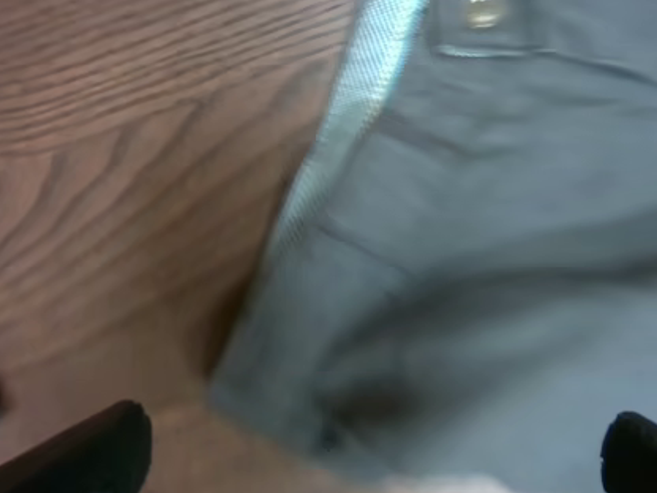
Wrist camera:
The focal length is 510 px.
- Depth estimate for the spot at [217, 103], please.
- 22.2 cm.
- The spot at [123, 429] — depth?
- About 9.0 cm.
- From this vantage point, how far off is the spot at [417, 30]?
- About 21.4 cm.
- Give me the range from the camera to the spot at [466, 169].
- Looks like 22.5 cm.
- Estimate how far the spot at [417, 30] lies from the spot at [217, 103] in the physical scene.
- It comes to 9.0 cm.
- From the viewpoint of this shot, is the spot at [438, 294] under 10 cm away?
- No
